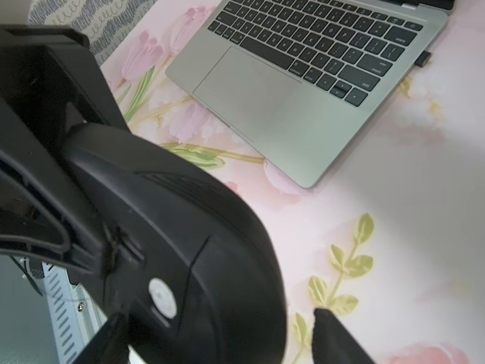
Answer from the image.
With respect to the fingers, the wireless mouse receiver at 422,59 is located on the right.
The black mouse at 201,264 lies roughly 35 mm from the fingertips.
For pointing at the wireless mouse receiver at 422,59, the required shift in the wrist image is up.
